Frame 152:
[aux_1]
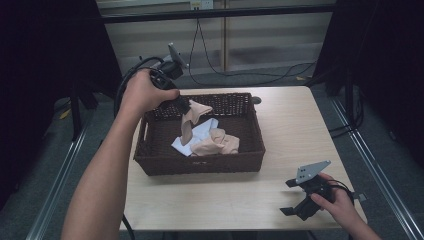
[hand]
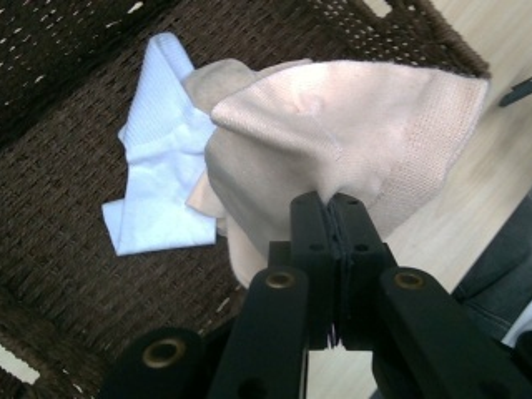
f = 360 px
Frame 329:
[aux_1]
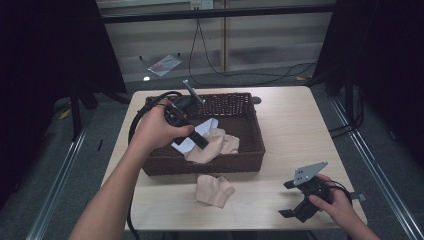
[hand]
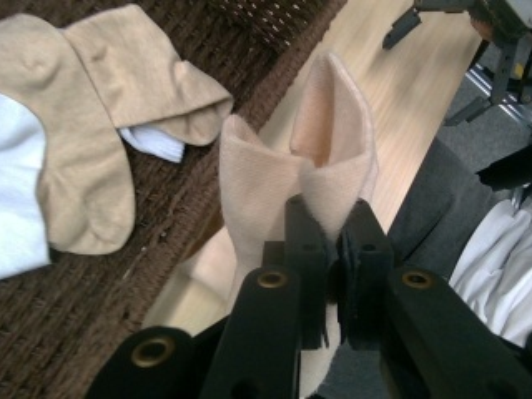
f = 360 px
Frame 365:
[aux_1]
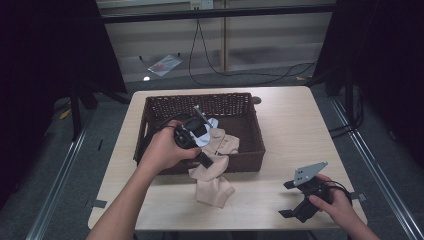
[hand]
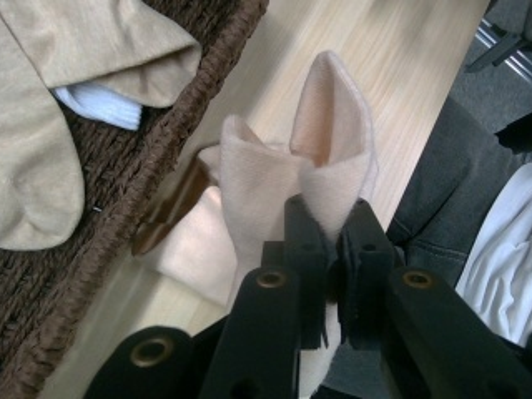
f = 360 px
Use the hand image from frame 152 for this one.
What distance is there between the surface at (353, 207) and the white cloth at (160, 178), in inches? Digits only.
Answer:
10.0
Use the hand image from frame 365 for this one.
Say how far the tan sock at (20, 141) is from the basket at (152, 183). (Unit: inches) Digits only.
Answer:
4.7
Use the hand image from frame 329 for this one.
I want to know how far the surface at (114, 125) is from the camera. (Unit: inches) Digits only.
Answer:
10.4
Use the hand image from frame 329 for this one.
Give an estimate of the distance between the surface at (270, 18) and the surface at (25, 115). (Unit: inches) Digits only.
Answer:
7.3
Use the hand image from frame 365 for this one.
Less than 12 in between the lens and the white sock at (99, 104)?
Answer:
Yes.
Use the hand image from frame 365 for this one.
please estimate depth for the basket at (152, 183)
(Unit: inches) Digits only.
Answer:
5.4
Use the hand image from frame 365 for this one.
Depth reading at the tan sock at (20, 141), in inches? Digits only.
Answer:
8.2
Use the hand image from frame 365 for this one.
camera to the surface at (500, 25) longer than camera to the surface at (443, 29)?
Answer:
Yes.
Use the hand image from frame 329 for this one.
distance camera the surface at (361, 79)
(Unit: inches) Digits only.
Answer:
14.2
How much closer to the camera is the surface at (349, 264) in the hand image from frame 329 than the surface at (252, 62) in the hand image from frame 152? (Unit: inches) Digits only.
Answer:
10.6
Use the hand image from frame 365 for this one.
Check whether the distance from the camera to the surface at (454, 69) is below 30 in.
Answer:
Yes.
